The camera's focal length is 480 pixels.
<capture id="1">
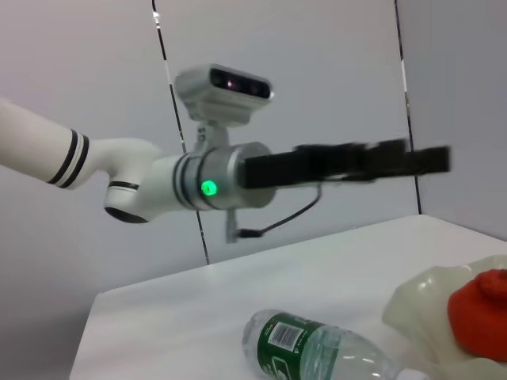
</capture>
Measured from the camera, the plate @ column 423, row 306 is 0.47 meters away.
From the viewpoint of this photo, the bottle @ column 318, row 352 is 0.39 meters away.
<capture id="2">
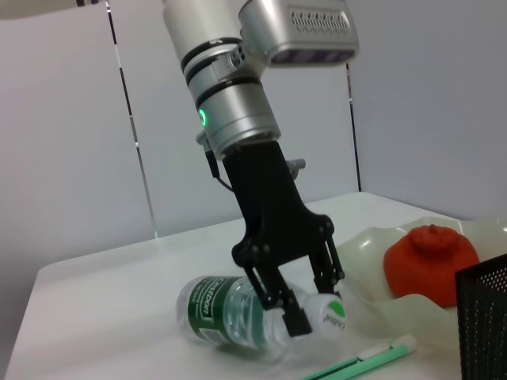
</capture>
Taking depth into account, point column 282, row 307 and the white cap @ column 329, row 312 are 0.03 meters apart.
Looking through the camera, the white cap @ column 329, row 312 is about 0.33 meters away.
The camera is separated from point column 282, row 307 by 0.33 meters.
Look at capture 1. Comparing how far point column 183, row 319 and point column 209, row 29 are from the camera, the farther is point column 209, row 29.
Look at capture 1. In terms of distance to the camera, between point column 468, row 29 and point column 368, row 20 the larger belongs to point column 368, row 20.
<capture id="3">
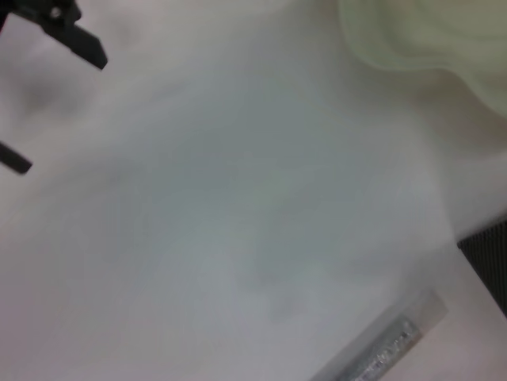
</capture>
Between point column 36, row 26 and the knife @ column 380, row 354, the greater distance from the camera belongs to point column 36, row 26.
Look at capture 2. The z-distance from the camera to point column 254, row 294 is 0.38 meters.
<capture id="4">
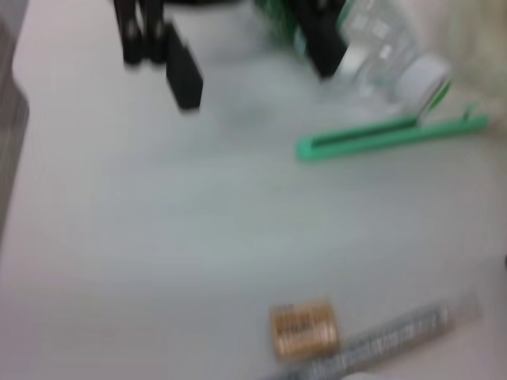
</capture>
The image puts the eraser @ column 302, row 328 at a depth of 0.24 meters.
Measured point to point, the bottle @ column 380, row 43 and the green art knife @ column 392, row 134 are 0.06 meters apart.
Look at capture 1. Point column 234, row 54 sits 0.80 meters from the camera.
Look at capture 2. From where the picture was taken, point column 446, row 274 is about 0.45 meters away.
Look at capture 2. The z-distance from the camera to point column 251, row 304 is 0.38 meters.
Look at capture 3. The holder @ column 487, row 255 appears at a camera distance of 0.24 meters.
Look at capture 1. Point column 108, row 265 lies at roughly 0.82 meters from the camera.
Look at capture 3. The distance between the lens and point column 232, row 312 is 0.26 meters.
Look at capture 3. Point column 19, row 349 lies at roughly 0.28 meters from the camera.
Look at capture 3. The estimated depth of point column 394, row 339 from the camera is 0.25 meters.
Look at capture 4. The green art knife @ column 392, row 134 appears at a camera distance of 0.30 meters.
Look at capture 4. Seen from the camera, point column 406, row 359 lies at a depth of 0.24 meters.
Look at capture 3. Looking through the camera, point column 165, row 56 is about 0.31 meters away.
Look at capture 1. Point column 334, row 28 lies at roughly 0.81 meters from the camera.
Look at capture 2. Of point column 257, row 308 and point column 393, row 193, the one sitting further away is point column 393, row 193.
